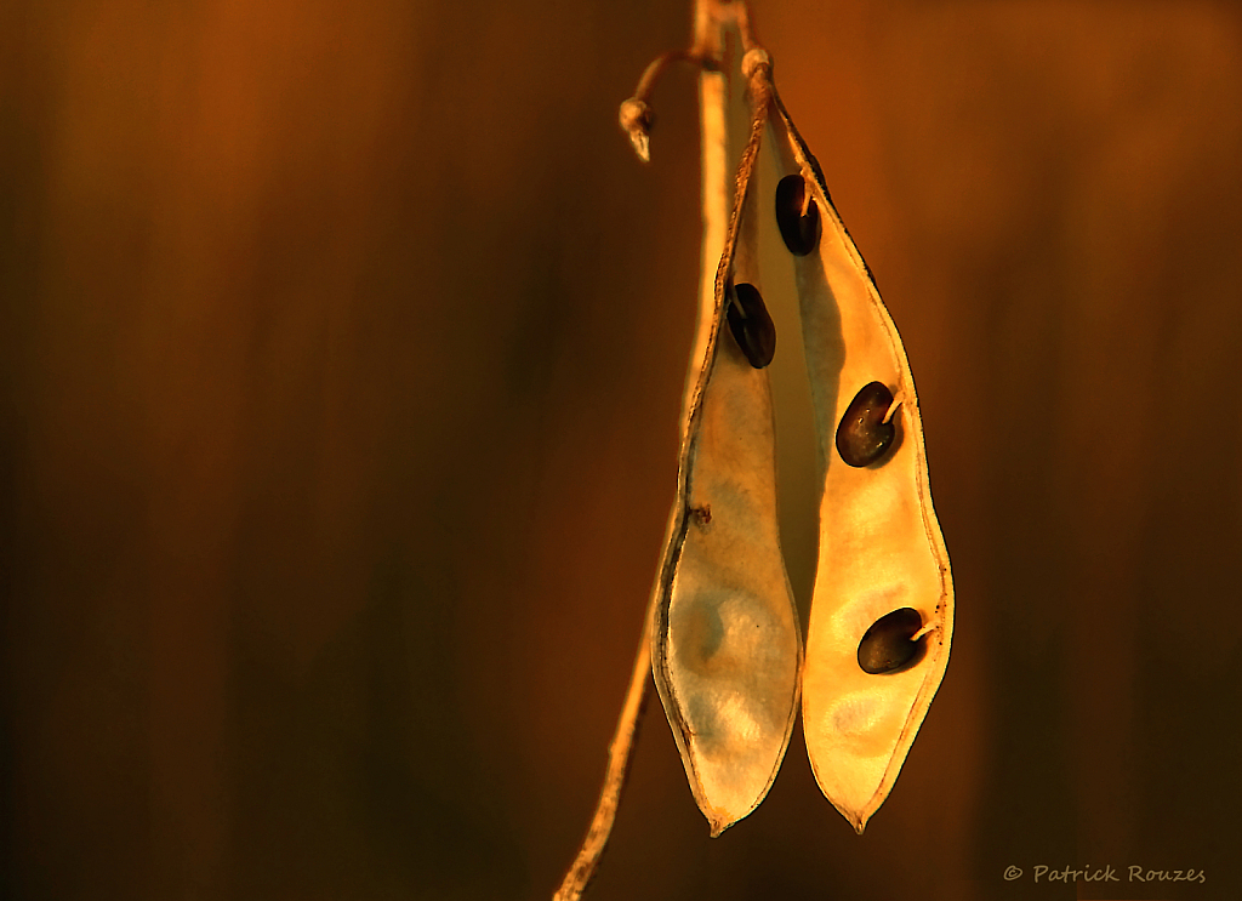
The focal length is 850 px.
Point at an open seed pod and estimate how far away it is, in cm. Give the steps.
Location: (725, 520)
Edges: (719, 73), (719, 831)
Apparent size = 831 - 73 = 758 px
Physical size ≈ 4.5 cm
Distance from the camera = focal length × physical size / apparent size = 850 × 4.5 / 758 = 5.0 cm
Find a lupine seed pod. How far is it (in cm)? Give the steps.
Location: (860, 512)
Edges: (775, 95), (865, 825)
Apparent size = √((865 - 775)² + (825 - 95)²) = 736 px
Physical size ≈ 4.6 cm
Distance from the camera = focal length × physical size / apparent size = 850 × 4.6 / 736 = 5.3 cm
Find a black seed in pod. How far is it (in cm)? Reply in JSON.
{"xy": [751, 324], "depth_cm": 5.2}
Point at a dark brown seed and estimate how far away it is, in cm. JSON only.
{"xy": [866, 426], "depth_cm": 5.2}
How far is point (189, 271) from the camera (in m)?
0.066
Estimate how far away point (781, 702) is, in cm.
5.2
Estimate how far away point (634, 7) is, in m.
0.073
